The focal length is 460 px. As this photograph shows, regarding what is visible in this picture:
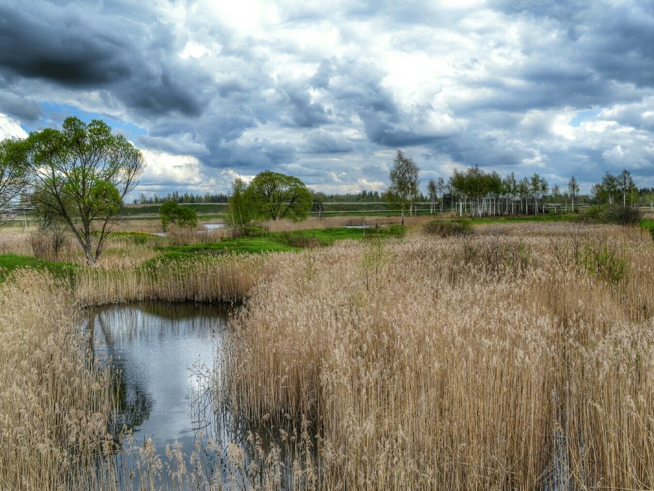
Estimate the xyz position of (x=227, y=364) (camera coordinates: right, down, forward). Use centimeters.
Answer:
(-164, 195, 758)

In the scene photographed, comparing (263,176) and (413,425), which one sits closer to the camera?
(413,425)

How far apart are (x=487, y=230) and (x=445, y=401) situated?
101 feet

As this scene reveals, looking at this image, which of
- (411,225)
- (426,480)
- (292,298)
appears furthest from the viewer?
(411,225)

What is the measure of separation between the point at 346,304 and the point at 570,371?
4030mm

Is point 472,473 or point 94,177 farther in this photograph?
point 94,177

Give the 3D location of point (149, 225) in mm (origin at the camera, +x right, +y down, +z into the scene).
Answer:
(-20208, -2260, 52214)

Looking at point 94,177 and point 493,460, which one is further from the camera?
point 94,177

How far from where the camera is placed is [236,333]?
27.4 feet

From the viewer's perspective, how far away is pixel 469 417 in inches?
179

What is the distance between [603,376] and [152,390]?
7.07 meters

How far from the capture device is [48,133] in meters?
19.5

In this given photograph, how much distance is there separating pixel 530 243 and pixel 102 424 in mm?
16291

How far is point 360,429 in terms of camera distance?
4.17m

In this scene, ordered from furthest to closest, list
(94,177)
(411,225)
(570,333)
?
(411,225)
(94,177)
(570,333)

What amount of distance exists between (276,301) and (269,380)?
2119 millimetres

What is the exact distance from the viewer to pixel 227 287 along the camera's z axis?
54.3ft

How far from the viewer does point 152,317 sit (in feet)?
48.0

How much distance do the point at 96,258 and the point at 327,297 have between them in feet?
51.4

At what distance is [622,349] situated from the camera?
540cm

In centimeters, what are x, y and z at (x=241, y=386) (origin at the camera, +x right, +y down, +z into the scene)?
(-130, 214, 702)

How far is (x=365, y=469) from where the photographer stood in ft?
14.6

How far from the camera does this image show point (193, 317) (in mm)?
14637
